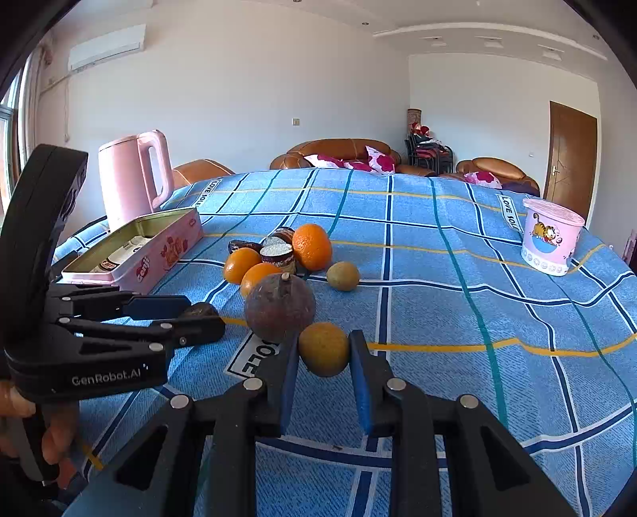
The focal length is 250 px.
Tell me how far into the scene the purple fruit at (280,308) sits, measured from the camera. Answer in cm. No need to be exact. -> Around 15 centimetres
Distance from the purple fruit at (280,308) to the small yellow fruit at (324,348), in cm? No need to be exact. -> Around 5 centimetres
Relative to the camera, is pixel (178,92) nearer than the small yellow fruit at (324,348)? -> No
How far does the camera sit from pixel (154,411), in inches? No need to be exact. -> Around 4 inches
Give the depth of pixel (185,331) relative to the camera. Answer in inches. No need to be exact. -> Around 5 inches
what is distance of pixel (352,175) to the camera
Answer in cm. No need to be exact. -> Around 43 centimetres
